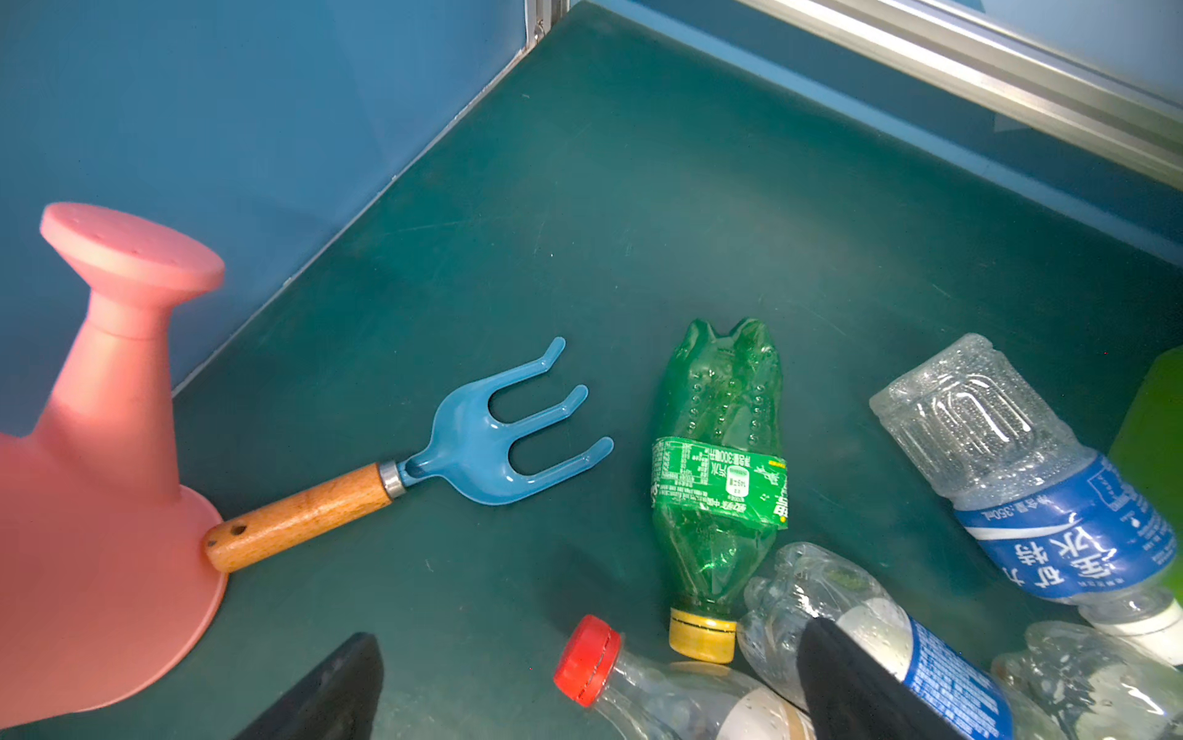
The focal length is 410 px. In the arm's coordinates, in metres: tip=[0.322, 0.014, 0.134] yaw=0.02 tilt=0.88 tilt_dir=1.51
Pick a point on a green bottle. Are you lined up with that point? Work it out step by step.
Green bottle: pixel (721, 476)
Spot straight below the gripper: (555, 622)
Offset right in the picture ~ 0.076 m
Offset up in the picture ~ 0.059 m
Picture right, in the arm's axes = (cos(yaw), sin(yaw)) = (cos(0.02), sin(0.02)) = (1.000, 0.020)
Picture up, in the arm's axes = (-sin(yaw), cos(yaw)) = (-0.020, 1.000)
Move = offset right * picture right + offset up * picture up = 0.076 * (1.000, 0.020) + 0.059 * (-0.020, 1.000) = (0.075, 0.061) m
New position = tip + move = (0.322, 0.014) + (0.075, 0.061) = (0.397, 0.075) m
Distance to move = sqrt(0.075**2 + 0.061**2) = 0.097 m
Lined up (within 0.02 m)? 0.097 >= 0.02, so no
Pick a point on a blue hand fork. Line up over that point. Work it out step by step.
Blue hand fork: pixel (466, 456)
Spot straight below the gripper: (555, 622)
Offset right in the picture ~ -0.050 m
Offset up in the picture ~ 0.077 m
Picture right, in the arm's axes = (cos(yaw), sin(yaw)) = (cos(0.02), sin(0.02)) = (1.000, 0.020)
Picture up, in the arm's axes = (-sin(yaw), cos(yaw)) = (-0.020, 1.000)
Move = offset right * picture right + offset up * picture up = -0.050 * (1.000, 0.020) + 0.077 * (-0.020, 1.000) = (-0.052, 0.076) m
New position = tip + move = (0.322, 0.014) + (-0.052, 0.076) = (0.270, 0.090) m
Distance to move = sqrt((-0.052)**2 + 0.076**2) = 0.092 m
Lined up before moving (within 0.02 m)? 0.092 >= 0.02, so no
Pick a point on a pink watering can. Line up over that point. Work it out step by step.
Pink watering can: pixel (113, 587)
Spot straight below the gripper: (555, 622)
Offset right in the picture ~ -0.167 m
Offset up in the picture ~ 0.015 m
Picture right, in the arm's axes = (cos(yaw), sin(yaw)) = (cos(0.02), sin(0.02)) = (1.000, 0.020)
Picture up, in the arm's axes = (-sin(yaw), cos(yaw)) = (-0.020, 1.000)
Move = offset right * picture right + offset up * picture up = -0.167 * (1.000, 0.020) + 0.015 * (-0.020, 1.000) = (-0.167, 0.012) m
New position = tip + move = (0.322, 0.014) + (-0.167, 0.012) = (0.155, 0.026) m
Distance to move = sqrt((-0.167)**2 + 0.012**2) = 0.167 m
Lined up before moving (within 0.02 m)? 0.167 >= 0.02, so no
